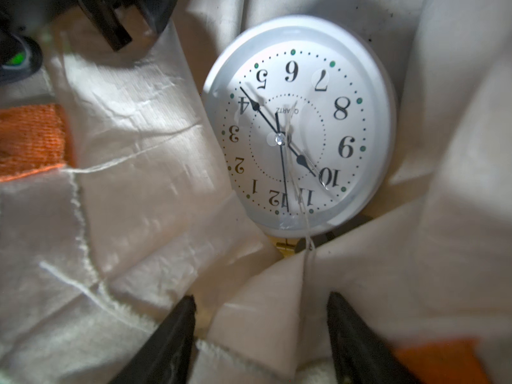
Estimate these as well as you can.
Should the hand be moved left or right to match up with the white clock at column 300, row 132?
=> right
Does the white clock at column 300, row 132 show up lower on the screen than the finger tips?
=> no
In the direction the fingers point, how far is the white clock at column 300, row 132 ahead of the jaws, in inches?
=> 3.4
